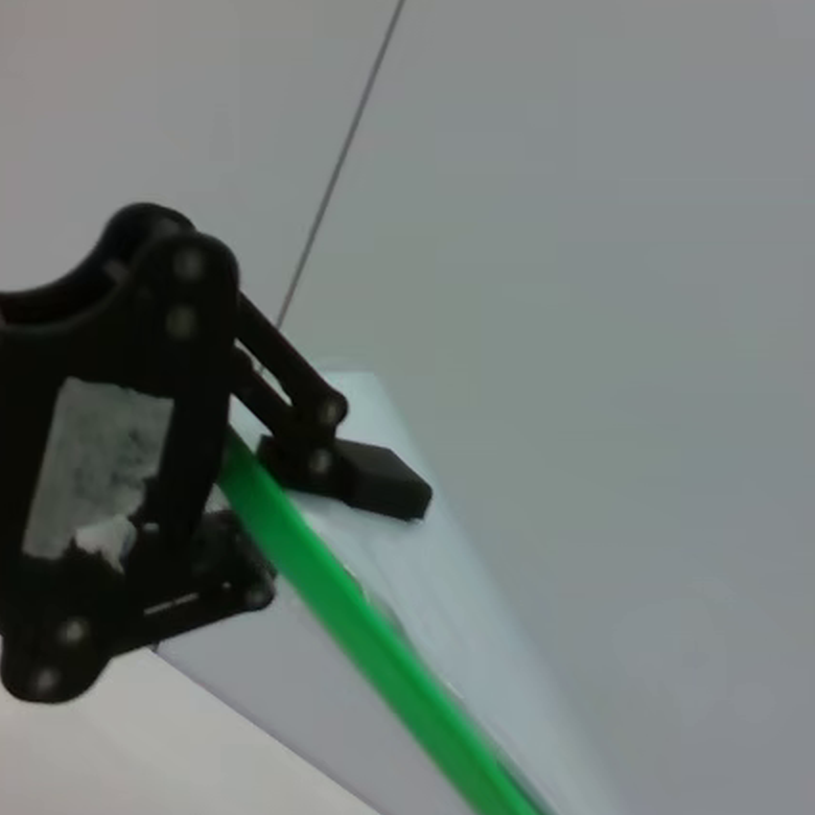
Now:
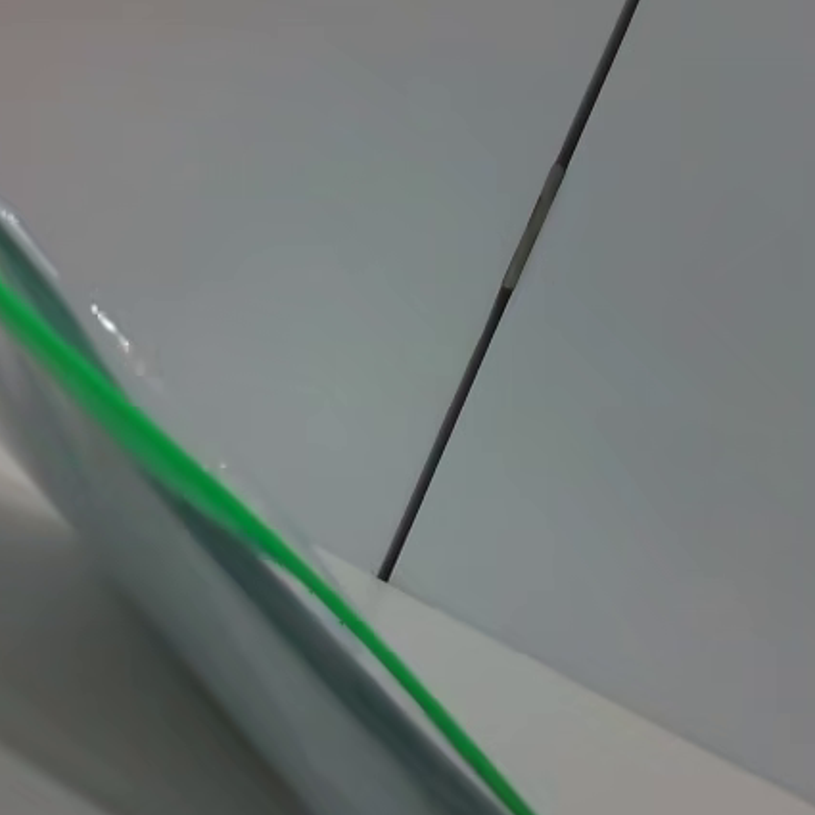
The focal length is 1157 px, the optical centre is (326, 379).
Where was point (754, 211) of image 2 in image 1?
out of view
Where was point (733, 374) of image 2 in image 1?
out of view
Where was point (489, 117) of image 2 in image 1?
out of view
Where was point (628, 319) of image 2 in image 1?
out of view
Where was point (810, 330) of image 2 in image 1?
out of view
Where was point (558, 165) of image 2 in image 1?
out of view
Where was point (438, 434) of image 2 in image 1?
out of view
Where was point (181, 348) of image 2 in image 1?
out of view
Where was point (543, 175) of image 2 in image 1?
out of view
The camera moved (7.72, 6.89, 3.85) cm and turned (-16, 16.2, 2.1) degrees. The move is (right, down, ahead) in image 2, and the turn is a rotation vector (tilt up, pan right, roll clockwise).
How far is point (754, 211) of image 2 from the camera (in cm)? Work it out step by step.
In image 1: out of view, so can't triangulate
Depth by eye ≈ 40.6 cm
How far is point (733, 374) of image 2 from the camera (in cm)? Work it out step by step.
In image 1: out of view, so can't triangulate
Depth by eye ≈ 41.5 cm
